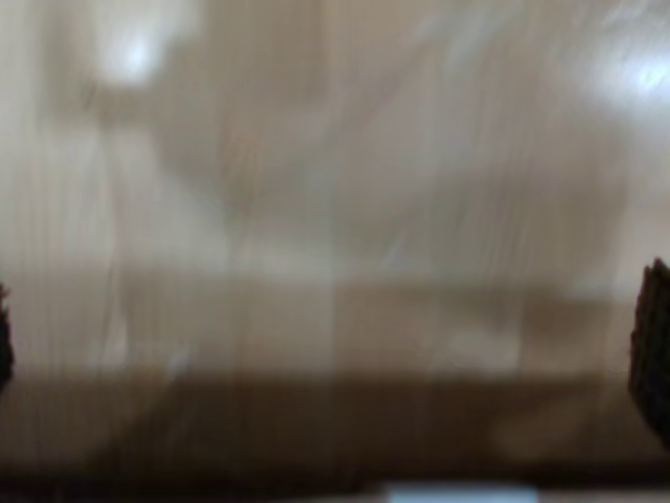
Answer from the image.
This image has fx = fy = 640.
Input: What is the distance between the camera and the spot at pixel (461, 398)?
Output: 28.9 cm
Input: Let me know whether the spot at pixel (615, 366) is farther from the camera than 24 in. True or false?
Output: false
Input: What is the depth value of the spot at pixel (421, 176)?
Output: 26.0 cm
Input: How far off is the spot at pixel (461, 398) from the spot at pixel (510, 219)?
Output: 8.4 cm
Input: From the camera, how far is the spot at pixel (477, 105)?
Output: 25.4 cm
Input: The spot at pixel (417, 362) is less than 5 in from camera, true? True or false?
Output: false
